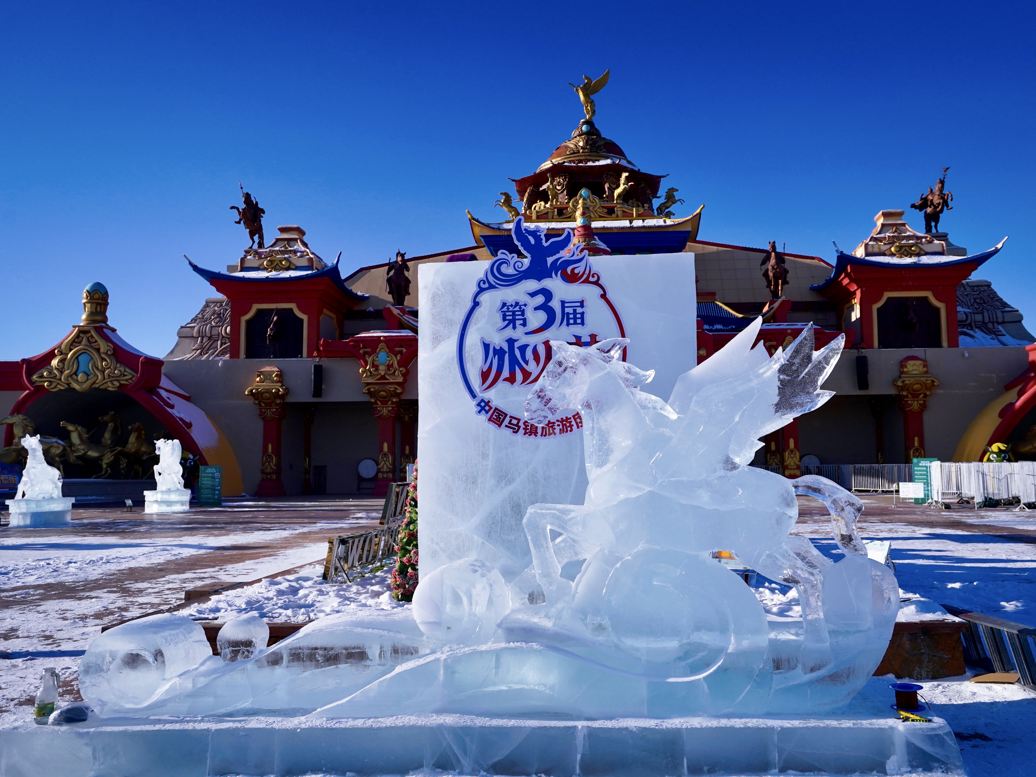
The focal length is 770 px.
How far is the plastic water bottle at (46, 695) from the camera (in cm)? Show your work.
Endpoints: (54, 668), (37, 724)
True size ≈ 22.6 cm
Apparent size = √((54 − 37)² + (724 − 668)²) = 59 px
Depth = focal length × true size ÷ apparent size = 770 × 22.6 ÷ 59 = 294.9 cm
